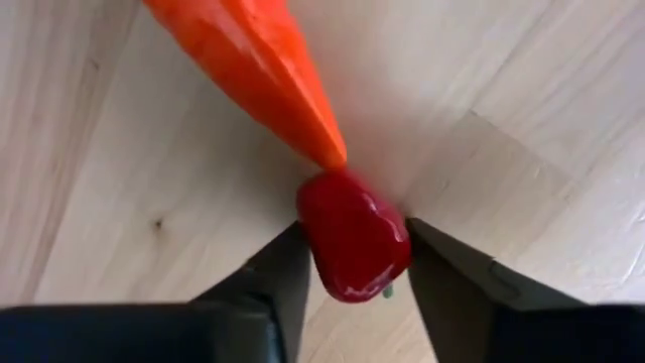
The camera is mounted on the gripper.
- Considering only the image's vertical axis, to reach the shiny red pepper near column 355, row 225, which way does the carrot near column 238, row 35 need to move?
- down
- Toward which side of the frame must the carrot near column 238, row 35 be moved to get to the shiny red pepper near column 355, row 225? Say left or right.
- right
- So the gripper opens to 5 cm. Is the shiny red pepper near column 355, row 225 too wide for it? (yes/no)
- no
